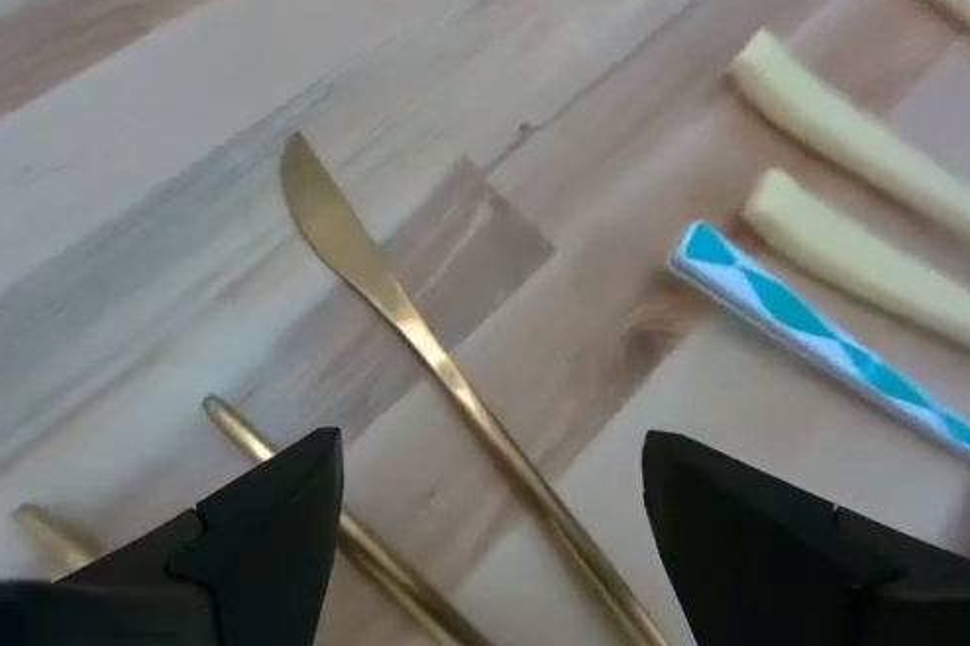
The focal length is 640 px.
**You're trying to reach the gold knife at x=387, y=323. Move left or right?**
Left

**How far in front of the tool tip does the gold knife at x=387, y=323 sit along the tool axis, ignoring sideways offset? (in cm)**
6.6 cm

